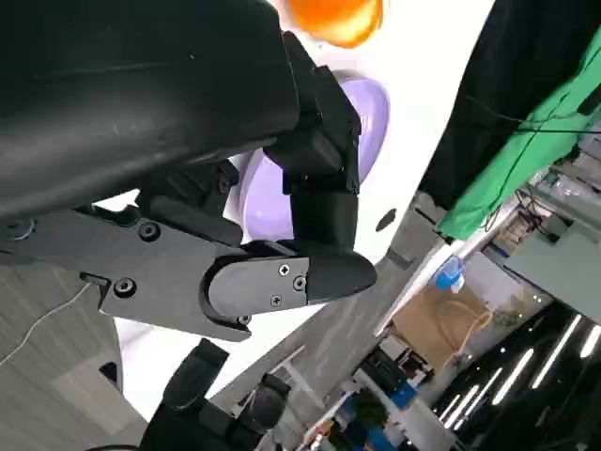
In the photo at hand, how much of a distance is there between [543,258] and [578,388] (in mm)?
4145

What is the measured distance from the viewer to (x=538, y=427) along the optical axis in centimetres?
424.3

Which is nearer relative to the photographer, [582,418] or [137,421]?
[137,421]

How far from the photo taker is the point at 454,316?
1.326m

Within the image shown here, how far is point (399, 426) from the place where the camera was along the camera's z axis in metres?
5.584

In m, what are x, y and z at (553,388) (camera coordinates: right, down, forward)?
(3.024, 1.978, 4.456)

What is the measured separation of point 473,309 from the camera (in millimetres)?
1336

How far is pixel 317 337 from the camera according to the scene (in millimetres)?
3597

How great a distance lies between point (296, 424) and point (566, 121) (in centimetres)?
404.1

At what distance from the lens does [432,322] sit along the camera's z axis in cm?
132.5

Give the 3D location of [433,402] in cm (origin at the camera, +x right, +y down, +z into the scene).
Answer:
(206.2, 284.5, 592.3)

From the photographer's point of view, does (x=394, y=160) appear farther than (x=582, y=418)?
No

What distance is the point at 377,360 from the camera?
19.568 feet

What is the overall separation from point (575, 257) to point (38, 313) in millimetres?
1729

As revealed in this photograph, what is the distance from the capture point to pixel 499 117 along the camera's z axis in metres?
0.722

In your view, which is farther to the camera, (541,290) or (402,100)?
(541,290)

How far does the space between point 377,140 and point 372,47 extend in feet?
0.326
